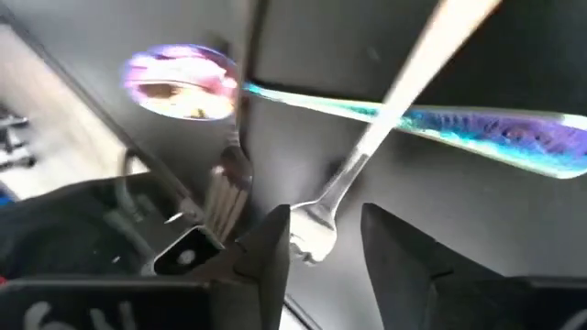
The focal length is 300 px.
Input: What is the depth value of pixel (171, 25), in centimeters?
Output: Approximately 13.7 cm.
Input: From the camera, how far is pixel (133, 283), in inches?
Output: I'd estimate 1.4 in.
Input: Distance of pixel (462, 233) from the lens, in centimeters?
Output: Depth: 12.0 cm.
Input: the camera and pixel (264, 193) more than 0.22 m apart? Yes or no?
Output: No
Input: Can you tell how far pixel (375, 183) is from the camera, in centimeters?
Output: Estimated at 12.9 cm.
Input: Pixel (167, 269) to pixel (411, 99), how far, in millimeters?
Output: ~145 mm
